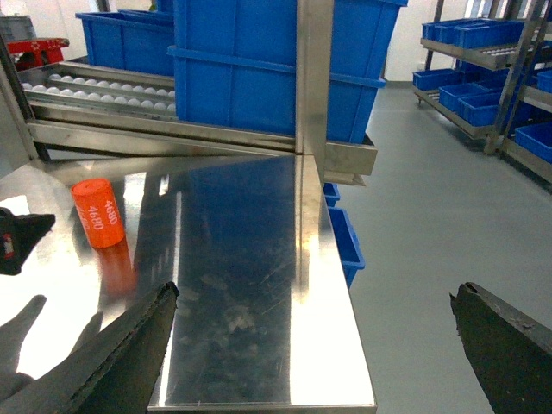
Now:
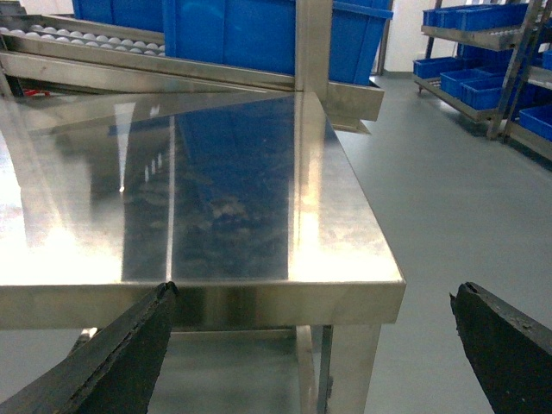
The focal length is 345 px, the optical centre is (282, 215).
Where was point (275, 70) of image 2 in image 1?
[277, 131]
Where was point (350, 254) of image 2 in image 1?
[338, 375]
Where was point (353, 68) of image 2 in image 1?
[349, 128]
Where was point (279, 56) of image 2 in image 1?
[281, 119]
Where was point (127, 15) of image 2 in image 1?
[137, 61]
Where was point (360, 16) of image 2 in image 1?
[356, 85]
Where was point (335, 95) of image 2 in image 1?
[332, 154]
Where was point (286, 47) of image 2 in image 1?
[288, 110]
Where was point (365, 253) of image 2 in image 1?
[349, 373]
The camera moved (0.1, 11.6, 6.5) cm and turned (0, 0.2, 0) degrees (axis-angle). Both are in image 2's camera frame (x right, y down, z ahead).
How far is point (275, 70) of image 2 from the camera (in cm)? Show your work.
Same point in image 1: (277, 131)
Lens distortion: small
Without the rotation = (277, 131) rotated by (0, -0.2, 0) degrees = (276, 131)
Shift in y = 131 - 70 = 61 px
Pixels from centre = 131 - 215 = -84 px
Depth = (focal length · move down - pixels from centre · move ahead) / shift = (345 · 11.6 - (-84) · 6.5) / 61 = (4002 - (-546)) / 61 = 4548 / 61 = 74.6 cm
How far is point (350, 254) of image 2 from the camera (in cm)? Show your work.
Same point in image 1: (338, 375)
Lens distortion: small
Without the rotation = (338, 375) rotated by (0, -0.2, 0) degrees = (337, 375)
Shift in y = 375 - 254 = 121 px
Pixels from centre = 375 - 215 = 160 px
Depth = (focal length · move down - pixels from centre · move ahead) / shift = (345 · 11.6 - 160 · 6.5) / 121 = (4002 - 1040) / 121 = 2962 / 121 = 24.5 cm
